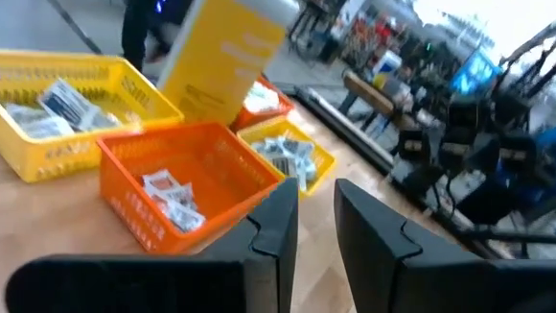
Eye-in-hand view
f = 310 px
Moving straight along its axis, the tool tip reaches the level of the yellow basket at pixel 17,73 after 18.5 cm.
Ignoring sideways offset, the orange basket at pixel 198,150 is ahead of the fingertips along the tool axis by 24.9 cm.
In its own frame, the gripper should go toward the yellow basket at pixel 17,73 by 25.4 cm to the left and 1.9 cm up.
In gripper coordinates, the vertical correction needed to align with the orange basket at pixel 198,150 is 8.0 cm down.
